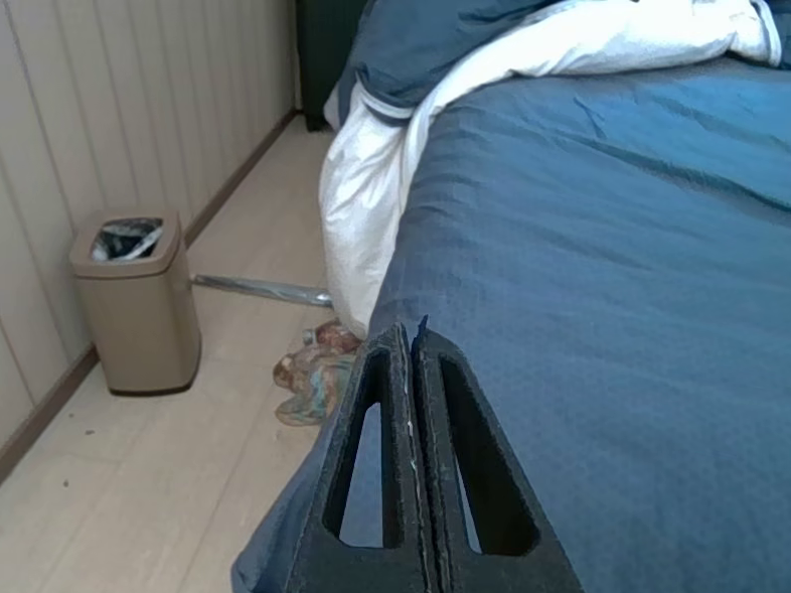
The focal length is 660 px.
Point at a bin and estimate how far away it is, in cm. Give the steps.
Location: (137, 298)
Opposite edges: (119, 208), (152, 393)
Apparent size = sqrt((152 - 119)**2 + (393 - 208)**2) = 188 px
Physical size ~ 30.4 cm
Distance = focal length * physical size / apparent size = 660 * 30.4 / 188 = 106.7 cm
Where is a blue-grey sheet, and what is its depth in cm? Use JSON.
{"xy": [696, 248], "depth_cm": 49.3}
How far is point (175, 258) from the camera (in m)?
1.00
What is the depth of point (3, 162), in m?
0.88
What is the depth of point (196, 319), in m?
1.10
